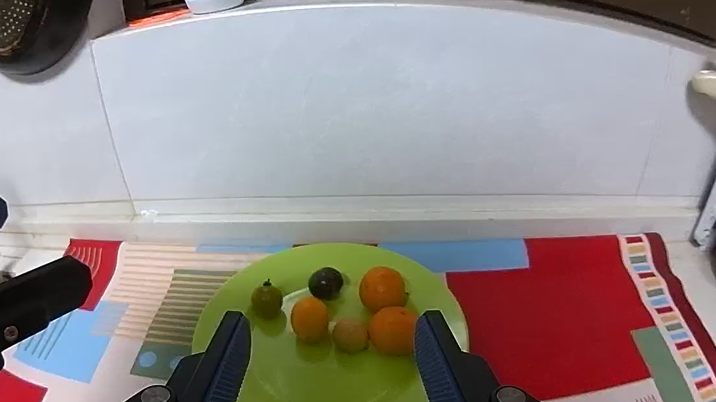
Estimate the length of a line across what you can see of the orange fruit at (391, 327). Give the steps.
True size ≈ 3.6 cm
Edge pixels: (388, 354), (395, 306)
Apparent size = sqrt((395 - 388)^2 + (354 - 306)^2) = 49 px
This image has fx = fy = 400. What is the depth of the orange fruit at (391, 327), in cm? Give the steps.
Distance = focal length * true size / apparent size = 400 * 3.6 / 49 = 29.4 cm
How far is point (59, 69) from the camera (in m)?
0.32
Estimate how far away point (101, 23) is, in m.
0.32
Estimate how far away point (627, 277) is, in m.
0.34
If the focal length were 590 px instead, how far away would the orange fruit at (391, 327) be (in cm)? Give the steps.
Distance = focal length * true size / apparent size = 590 * 3.6 / 49 = 43.3 cm
